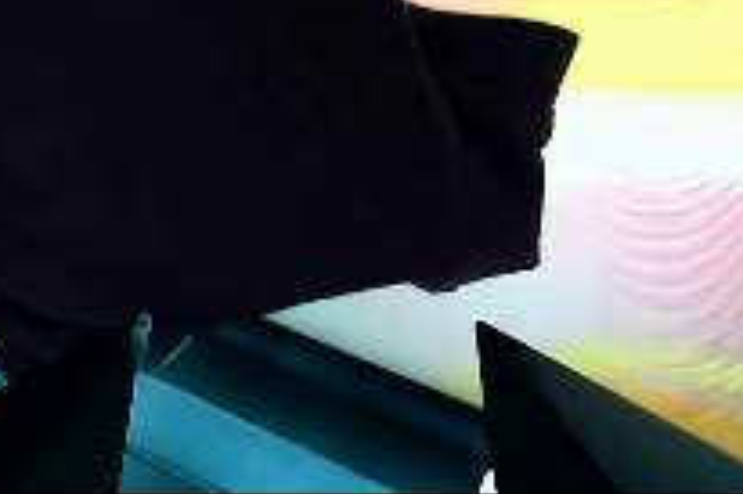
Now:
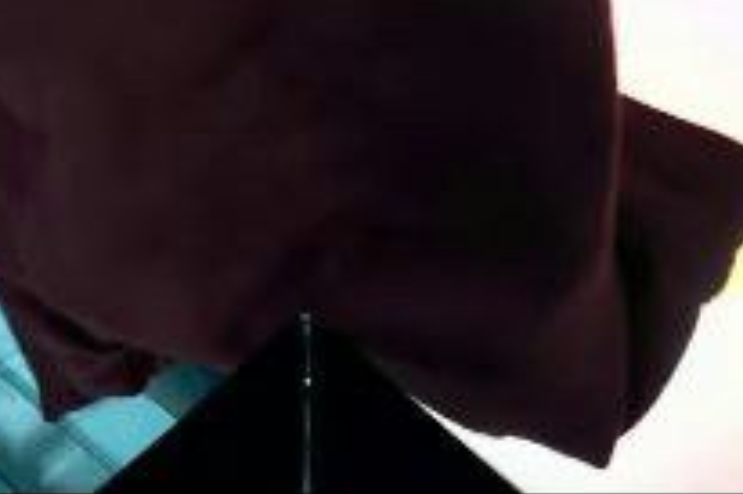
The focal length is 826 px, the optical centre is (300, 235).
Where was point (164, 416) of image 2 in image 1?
[168, 388]
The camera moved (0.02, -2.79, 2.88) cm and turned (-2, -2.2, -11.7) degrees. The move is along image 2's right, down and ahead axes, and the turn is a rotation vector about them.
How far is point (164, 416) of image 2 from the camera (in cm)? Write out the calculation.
Match in image 1: (168, 388)
Lens distortion: small
Without the rotation = (168, 388) rotated by (2, 2.2, 11.7) degrees = (176, 331)
Parallax in y = 331 − 416 = -85 px
Pixels from centre = 331 − 235 = 96 px
Depth = (focal length × move down − pixels from centre × move ahead) ÷ parallax = (826 × (-2.79) − 96 × 2.88) ÷ (-85) = (-2304.54 − 276.48) ÷ (-85) = -2581.02 ÷ (-85) = 30.4 cm
